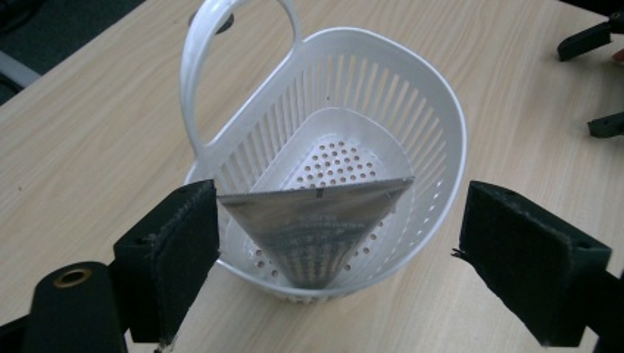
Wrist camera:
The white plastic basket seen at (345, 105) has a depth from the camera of 0.251m.
